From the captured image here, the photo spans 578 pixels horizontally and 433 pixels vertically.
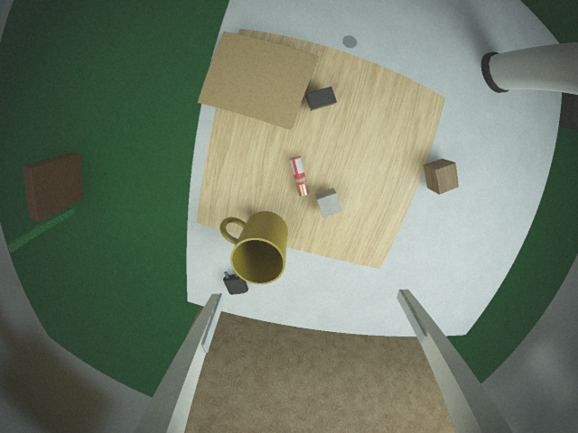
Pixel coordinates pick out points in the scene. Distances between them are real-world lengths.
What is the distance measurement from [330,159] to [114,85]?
1694 mm

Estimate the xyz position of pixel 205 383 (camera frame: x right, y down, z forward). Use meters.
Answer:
(-0.207, 0.416, 0.451)

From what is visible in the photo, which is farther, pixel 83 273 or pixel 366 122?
pixel 83 273

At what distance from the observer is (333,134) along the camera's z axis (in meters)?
0.37

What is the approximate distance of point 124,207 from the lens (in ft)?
4.79

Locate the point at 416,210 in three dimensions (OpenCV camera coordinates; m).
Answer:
(0.250, -0.011, 0.411)

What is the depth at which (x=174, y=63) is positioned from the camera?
1.10 meters

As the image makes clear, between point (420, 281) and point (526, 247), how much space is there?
7.713ft

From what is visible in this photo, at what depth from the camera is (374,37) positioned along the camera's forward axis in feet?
0.98

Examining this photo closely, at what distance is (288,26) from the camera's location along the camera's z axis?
0.30 m

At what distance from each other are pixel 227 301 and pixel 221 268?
0.10m

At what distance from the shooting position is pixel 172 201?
1429mm

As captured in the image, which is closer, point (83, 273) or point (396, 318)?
point (396, 318)

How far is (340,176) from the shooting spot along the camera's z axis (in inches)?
15.48

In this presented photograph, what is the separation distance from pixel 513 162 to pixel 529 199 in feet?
0.47

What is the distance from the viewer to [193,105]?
47.25 inches

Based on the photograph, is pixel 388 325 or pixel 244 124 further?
pixel 388 325

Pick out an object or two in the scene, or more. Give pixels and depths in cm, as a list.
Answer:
- block (328, 202): 37.6 cm
- coin (349, 41): 30.4 cm
- box (257, 78): 30.2 cm
- plug (235, 284): 45.9 cm
- battery (299, 176): 37.8 cm
- mug (258, 253): 42.9 cm
